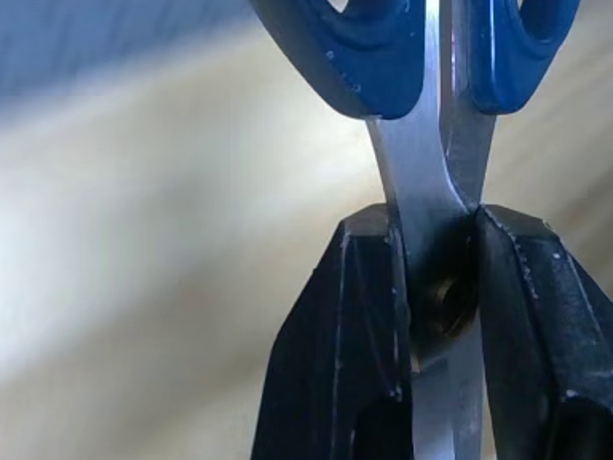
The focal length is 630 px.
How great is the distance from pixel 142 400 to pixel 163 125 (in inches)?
4.91

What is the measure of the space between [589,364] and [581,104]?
1.084 feet

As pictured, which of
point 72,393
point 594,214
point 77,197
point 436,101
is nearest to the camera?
point 436,101

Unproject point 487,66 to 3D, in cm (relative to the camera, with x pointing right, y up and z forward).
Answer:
(2.7, 2.5, 9.1)

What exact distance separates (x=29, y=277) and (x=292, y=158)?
4.76 inches

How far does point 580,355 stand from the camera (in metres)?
0.066

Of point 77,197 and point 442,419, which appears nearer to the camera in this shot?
point 442,419

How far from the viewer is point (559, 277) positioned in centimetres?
7.6

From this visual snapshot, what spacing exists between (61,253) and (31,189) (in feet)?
0.109

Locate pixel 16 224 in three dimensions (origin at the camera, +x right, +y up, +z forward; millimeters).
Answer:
(-116, 3, 269)

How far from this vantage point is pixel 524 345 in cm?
7.1

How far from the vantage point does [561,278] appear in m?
0.075

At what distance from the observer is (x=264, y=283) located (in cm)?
27.2

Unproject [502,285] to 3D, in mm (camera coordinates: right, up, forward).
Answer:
(26, -7, 84)

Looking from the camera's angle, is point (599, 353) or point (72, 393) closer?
point (599, 353)

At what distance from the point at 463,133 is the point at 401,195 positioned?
0.015 meters

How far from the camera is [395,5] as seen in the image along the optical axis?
8.1 cm

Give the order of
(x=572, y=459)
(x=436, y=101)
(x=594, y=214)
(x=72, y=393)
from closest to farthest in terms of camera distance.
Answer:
(x=572, y=459) → (x=436, y=101) → (x=72, y=393) → (x=594, y=214)

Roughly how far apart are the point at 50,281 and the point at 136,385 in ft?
0.178

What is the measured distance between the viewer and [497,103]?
93mm

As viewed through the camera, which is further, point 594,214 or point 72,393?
point 594,214

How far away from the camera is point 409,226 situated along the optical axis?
92 mm

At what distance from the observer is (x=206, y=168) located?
0.964ft
